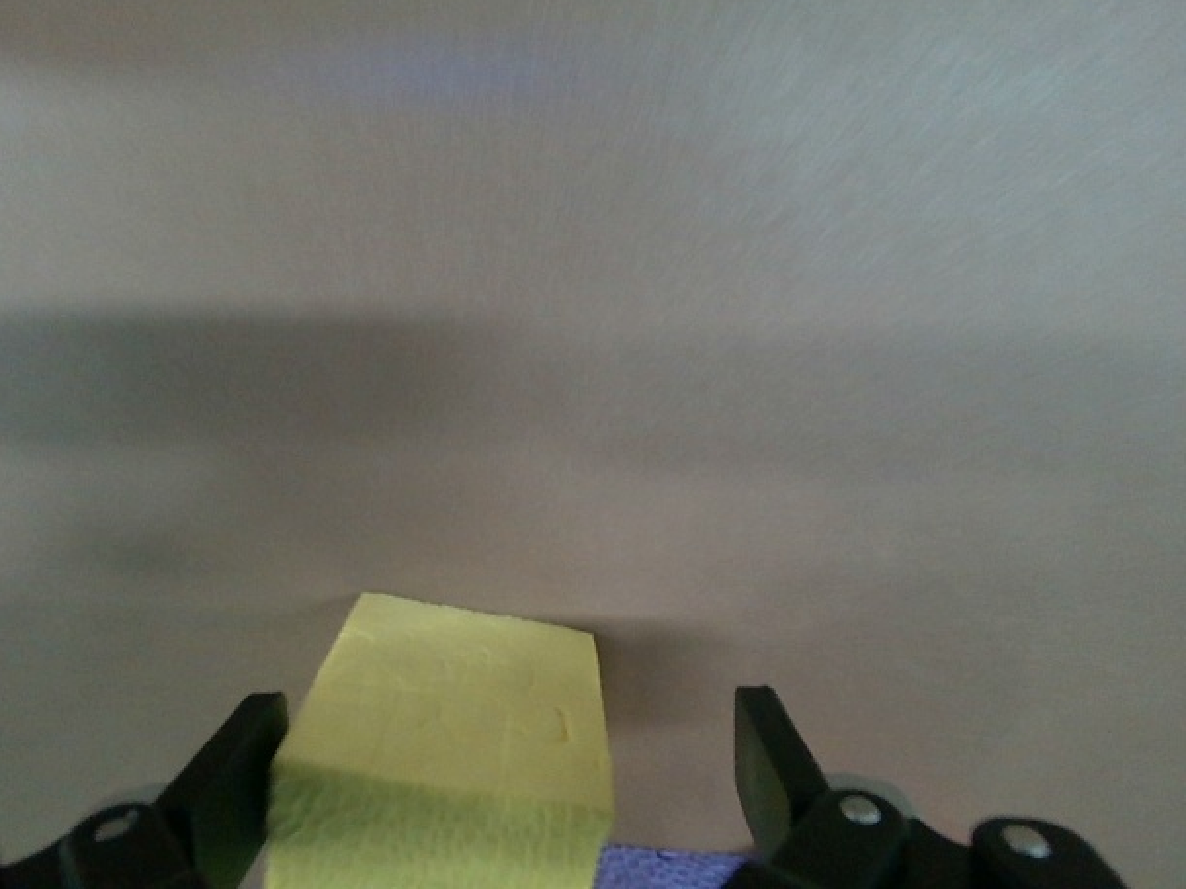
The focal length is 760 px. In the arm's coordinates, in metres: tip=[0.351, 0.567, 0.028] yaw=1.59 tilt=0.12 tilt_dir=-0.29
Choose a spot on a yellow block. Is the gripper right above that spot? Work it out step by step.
Yellow block: at (454, 731)
Going straight down, the gripper lands at: (515, 698)
Error right in the picture: about -0.010 m
Error up in the picture: about 0.006 m, ignoring height (the point only appears below the landing spot because of the viewpoint)
Picture right, in the arm's axes = (cos(yaw), sin(yaw)) = (cos(1.59), sin(1.59)) = (-0.019, 1.000)
Picture up, in the arm's axes = (-sin(yaw), cos(yaw)) = (-1.000, -0.019)
Move = error right * picture right + error up * picture up = -0.010 * (-0.019, 1.000) + 0.006 * (-1.000, -0.019) = (-0.006, -0.010) m
New position = tip + move = (0.351, 0.567) + (-0.006, -0.010) = (0.345, 0.557) m
Length of the move = sqrt((-0.006)^2 + (-0.010)^2) = 0.012 m
Lined up (within 0.02 m)? 0.012 < 0.02, so yes
